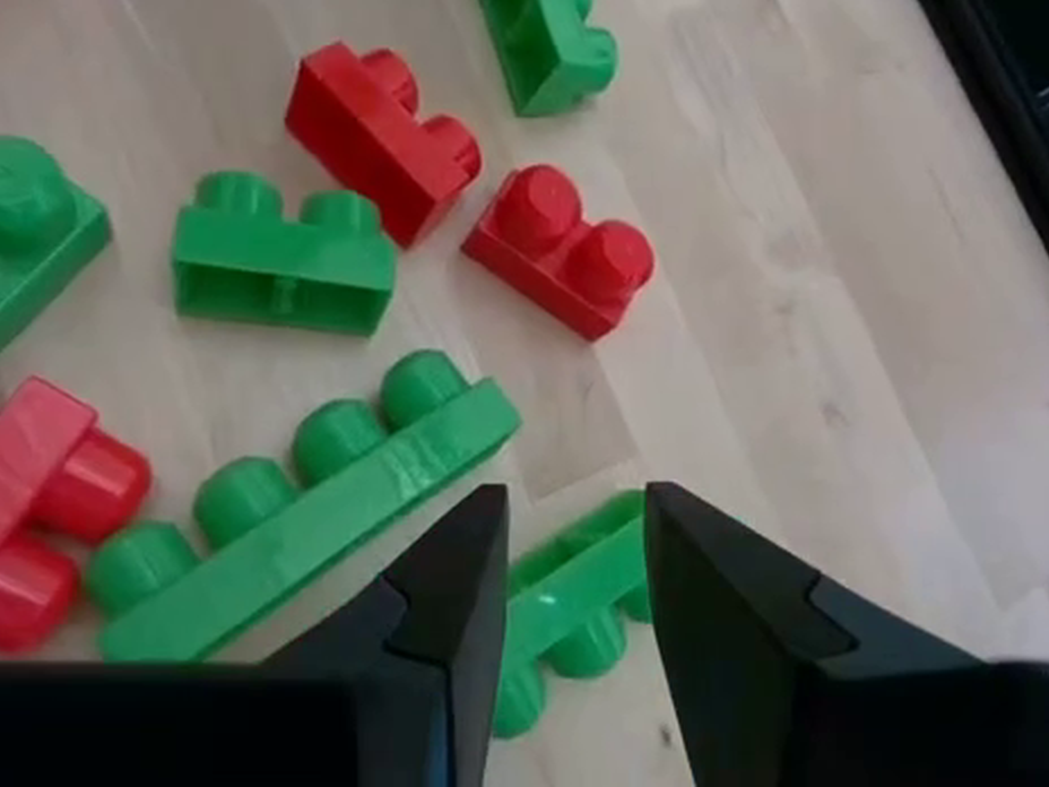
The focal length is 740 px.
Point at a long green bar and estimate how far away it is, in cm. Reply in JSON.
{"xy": [310, 516], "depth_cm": 19.9}
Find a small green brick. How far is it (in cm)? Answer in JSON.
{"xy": [570, 595], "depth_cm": 22.0}
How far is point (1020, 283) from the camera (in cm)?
39.0
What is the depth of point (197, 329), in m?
0.231
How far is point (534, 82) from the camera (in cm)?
28.6
